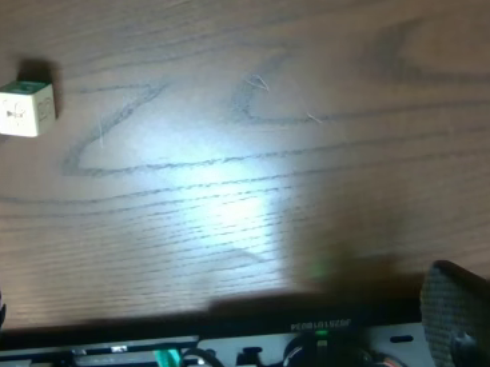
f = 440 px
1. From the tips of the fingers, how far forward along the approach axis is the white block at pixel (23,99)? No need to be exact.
~20 cm
